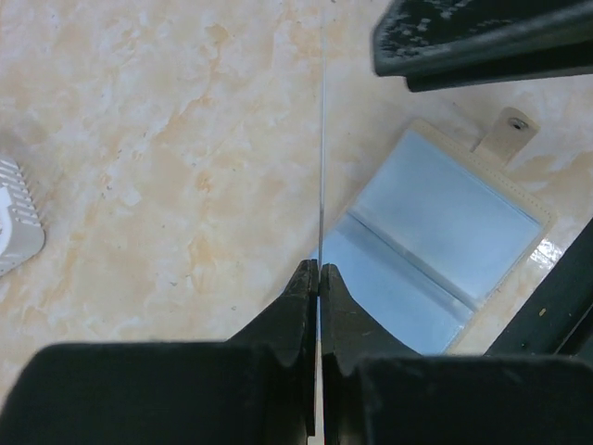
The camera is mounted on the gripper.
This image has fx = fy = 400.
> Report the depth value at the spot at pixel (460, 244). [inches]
I'd say 8.9in.
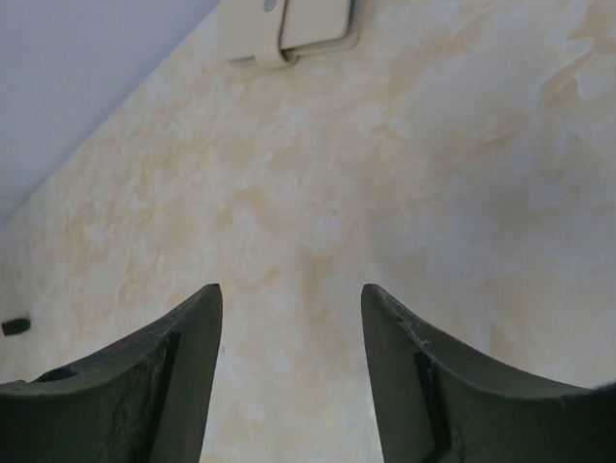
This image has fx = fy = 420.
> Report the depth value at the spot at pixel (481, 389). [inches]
I'd say 2.4in.
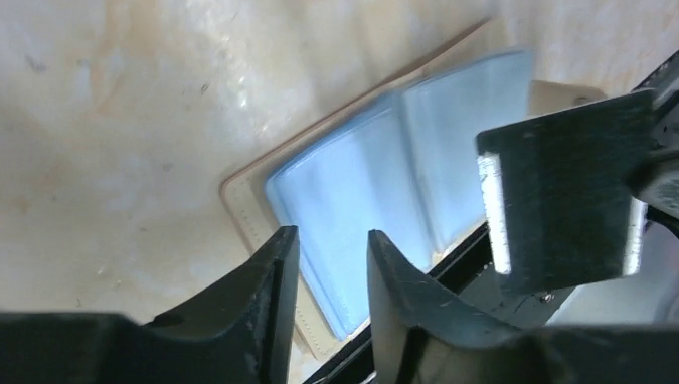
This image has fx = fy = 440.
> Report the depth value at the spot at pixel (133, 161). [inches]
I'd say 5.3in.
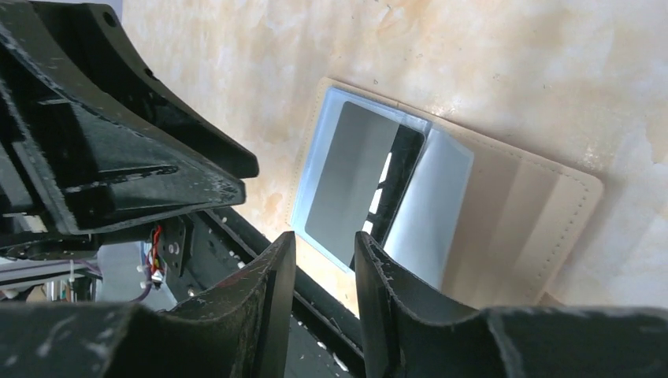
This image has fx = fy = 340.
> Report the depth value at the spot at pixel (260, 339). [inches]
I'd say 2.8in.
